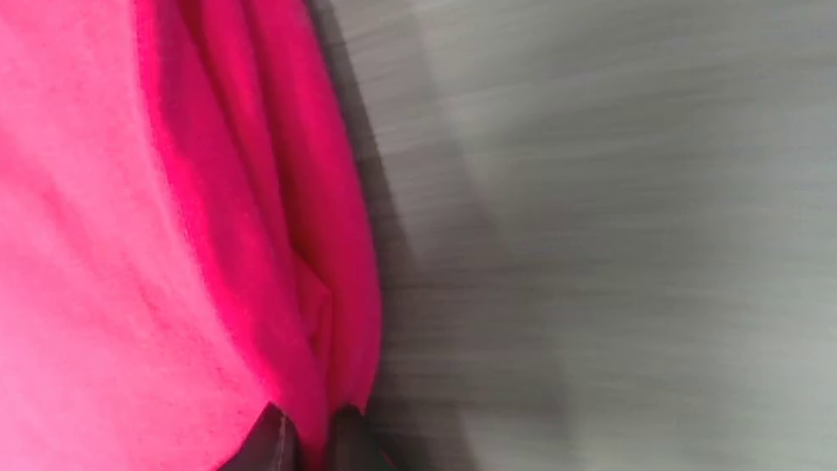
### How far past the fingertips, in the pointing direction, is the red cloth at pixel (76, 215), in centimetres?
~4.6cm

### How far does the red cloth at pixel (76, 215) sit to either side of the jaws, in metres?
0.061m left

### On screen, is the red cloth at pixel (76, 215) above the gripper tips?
yes

